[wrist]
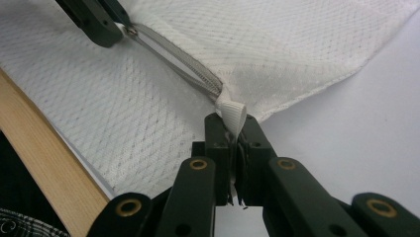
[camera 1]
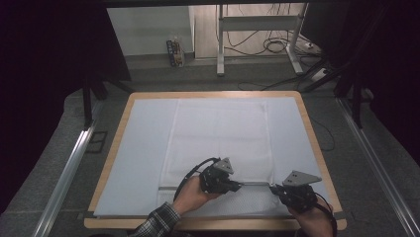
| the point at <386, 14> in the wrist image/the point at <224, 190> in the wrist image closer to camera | point at <224, 190> in the wrist image |
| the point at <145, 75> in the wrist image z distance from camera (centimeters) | 16.6 |
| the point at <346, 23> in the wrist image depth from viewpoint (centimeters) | 22.3 |
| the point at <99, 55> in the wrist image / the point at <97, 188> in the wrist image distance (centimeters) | 10.9 |
